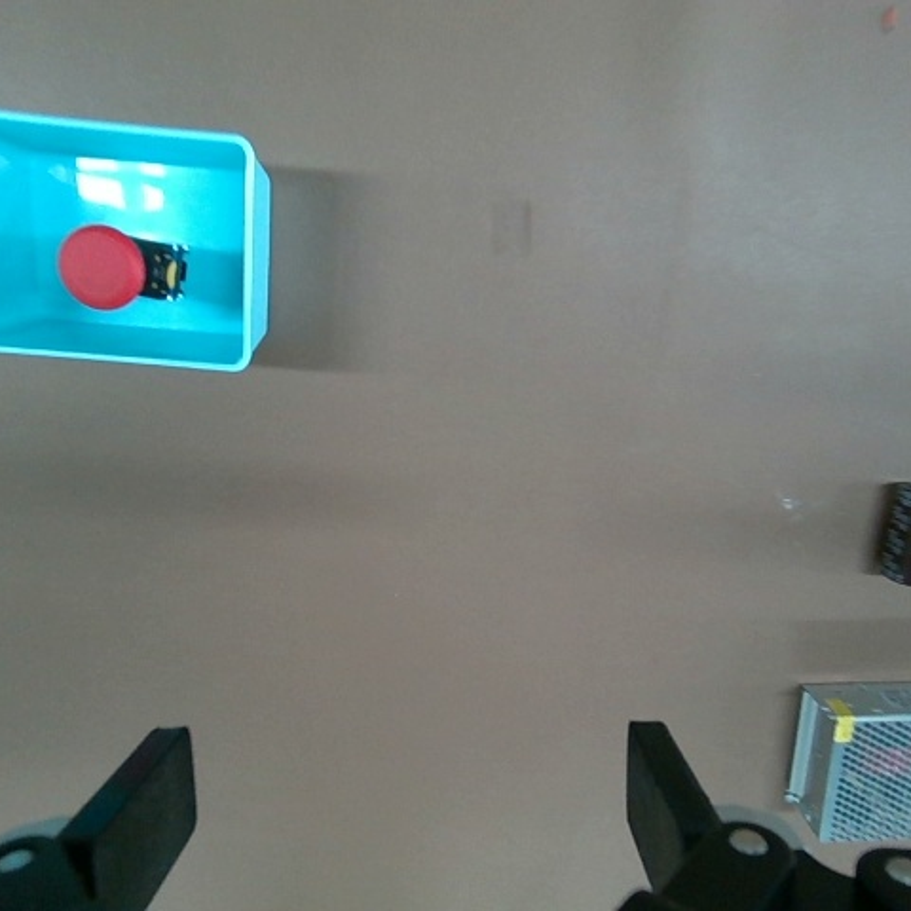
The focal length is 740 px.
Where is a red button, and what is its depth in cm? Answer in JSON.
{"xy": [103, 270], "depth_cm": 33.8}
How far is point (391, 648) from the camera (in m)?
0.483
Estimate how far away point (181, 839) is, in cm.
14.3
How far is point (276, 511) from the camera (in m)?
0.454
